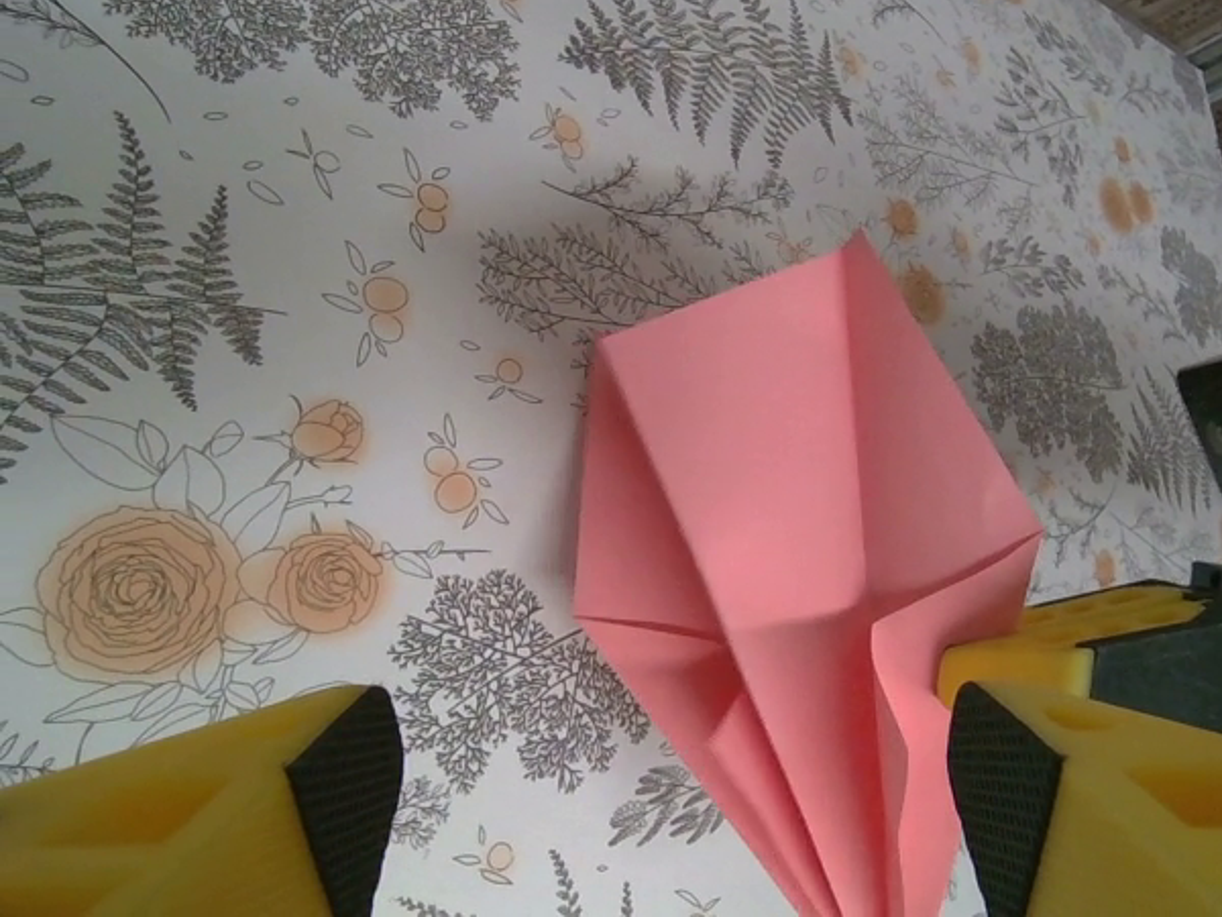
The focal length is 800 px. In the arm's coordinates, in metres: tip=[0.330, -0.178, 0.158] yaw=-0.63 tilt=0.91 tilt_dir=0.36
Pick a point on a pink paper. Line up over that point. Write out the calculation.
Pink paper: pixel (807, 520)
Going straight down, the gripper lands at: (358, 686)
Offset right in the picture ≈ 0.093 m
Offset up in the picture ≈ 0.041 m
Picture right, in the arm's axes = (cos(yaw), sin(yaw)) = (cos(-0.63), sin(-0.63)) = (0.808, -0.589)
Picture up, in the arm's axes = (-sin(yaw), cos(yaw)) = (0.589, 0.808)
Move = offset right × picture right + offset up × picture up = 0.093 × (0.808, -0.589) + 0.041 × (0.589, 0.808) = (0.099, -0.022) m
New position = tip + move = (0.330, -0.178) + (0.099, -0.022) = (0.429, -0.200) m
Distance to move = √(0.099² + (-0.022)²) = 0.101 m
Lined up to begin with (within 0.02 m)? 0.101 ≥ 0.02, so no
